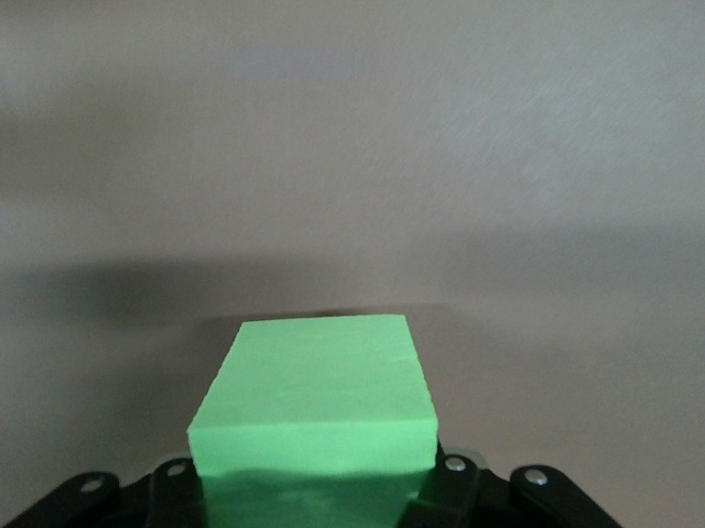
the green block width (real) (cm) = 6.0
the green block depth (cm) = 11.3
